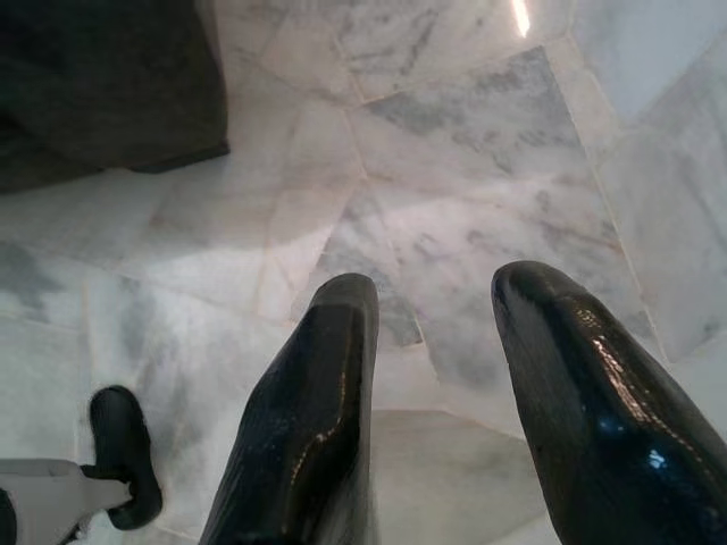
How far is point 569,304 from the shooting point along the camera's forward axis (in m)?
0.073

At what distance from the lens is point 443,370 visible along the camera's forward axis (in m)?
0.655

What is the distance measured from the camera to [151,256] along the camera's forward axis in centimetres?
66.8

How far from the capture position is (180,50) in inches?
14.59

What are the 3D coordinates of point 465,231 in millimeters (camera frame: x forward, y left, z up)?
(672, -149, 51)

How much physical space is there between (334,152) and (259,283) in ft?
0.725

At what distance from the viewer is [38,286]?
669 millimetres

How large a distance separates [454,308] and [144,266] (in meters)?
0.453

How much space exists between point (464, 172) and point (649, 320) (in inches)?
13.56

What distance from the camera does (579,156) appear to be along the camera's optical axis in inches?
26.75

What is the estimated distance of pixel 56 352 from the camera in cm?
66.1

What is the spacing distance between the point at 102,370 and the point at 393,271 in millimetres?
441

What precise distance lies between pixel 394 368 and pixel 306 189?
0.290 metres

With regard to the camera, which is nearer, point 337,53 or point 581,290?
point 581,290

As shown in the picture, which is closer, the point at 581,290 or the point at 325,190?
the point at 581,290

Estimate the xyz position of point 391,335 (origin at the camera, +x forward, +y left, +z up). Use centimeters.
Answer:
(66.3, -4.1, -9.9)

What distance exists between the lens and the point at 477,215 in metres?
0.674

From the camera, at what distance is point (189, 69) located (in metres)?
0.400

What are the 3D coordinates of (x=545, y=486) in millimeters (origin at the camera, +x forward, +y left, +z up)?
(77, -31, -37)

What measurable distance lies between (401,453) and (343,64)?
57.8 centimetres
